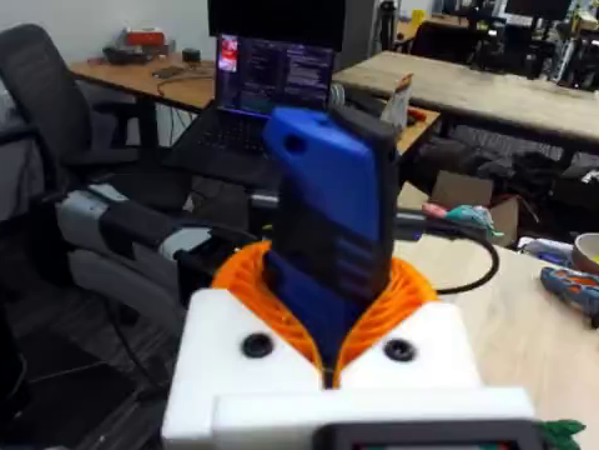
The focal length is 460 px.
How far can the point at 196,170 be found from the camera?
41.88 inches

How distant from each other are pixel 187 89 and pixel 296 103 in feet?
2.819

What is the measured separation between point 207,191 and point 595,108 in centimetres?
212.4

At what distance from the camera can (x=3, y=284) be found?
1946 millimetres

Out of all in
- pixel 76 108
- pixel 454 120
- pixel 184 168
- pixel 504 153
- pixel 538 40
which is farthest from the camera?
pixel 538 40

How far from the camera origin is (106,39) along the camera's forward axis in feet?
7.278

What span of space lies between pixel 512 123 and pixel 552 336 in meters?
1.584

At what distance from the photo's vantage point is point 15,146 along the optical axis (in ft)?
6.618

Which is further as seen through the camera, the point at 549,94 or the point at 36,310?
the point at 549,94

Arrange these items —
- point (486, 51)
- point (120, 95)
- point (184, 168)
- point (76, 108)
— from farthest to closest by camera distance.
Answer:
1. point (486, 51)
2. point (120, 95)
3. point (76, 108)
4. point (184, 168)

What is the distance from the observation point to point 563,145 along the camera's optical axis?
193.8 centimetres

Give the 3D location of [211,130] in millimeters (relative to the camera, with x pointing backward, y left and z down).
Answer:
(-1166, 223, -240)

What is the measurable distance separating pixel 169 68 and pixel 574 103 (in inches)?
79.87

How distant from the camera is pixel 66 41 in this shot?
81.33 inches

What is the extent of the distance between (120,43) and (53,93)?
2.546ft

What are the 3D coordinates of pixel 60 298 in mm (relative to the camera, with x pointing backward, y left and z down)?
(-1911, 975, 298)

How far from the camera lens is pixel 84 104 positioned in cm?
182.3

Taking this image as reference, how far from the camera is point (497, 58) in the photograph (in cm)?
271.3

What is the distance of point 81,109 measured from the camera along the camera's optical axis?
1785 mm

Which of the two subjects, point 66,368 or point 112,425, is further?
point 66,368

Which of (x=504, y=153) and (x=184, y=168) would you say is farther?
(x=504, y=153)

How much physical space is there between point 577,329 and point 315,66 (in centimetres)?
78.1

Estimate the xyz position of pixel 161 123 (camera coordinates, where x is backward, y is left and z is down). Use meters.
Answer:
(-2.648, 0.790, -0.586)
